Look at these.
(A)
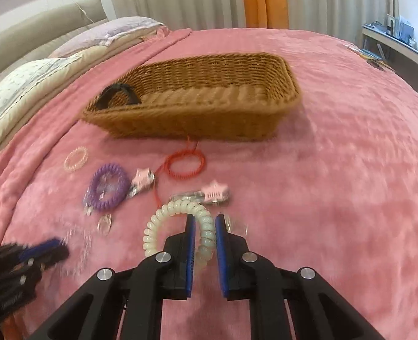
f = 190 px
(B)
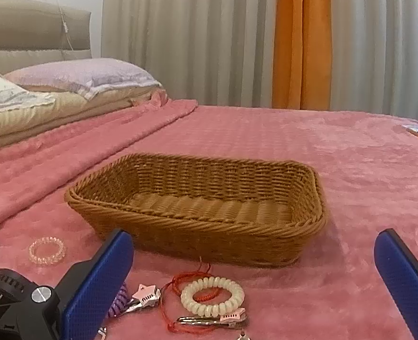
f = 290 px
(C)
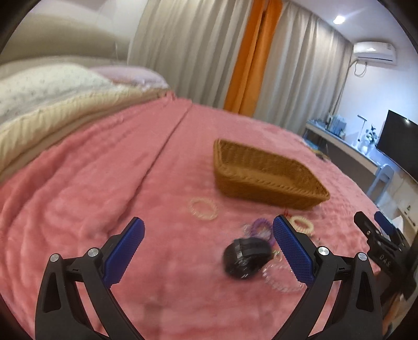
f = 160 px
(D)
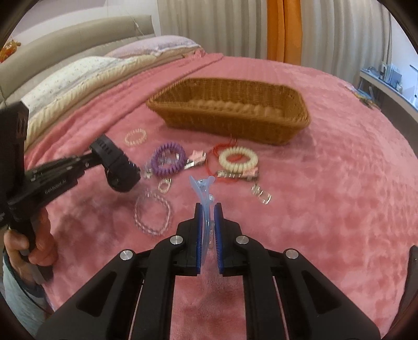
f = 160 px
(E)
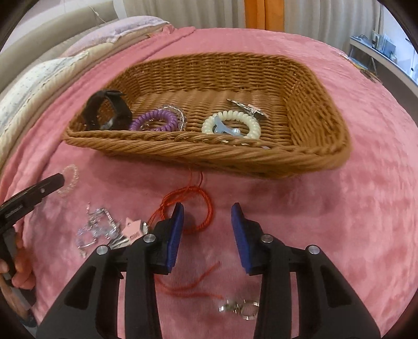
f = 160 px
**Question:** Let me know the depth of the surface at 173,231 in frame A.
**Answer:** ~5.9 inches

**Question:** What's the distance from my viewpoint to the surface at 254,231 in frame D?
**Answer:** ~6.0 inches

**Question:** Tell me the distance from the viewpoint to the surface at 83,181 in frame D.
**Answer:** ~8.5 inches

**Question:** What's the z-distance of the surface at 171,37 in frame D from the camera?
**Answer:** ~34.9 inches

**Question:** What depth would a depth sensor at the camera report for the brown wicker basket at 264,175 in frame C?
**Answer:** ~16.5 inches

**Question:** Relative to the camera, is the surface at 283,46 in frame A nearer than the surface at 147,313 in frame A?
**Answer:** no

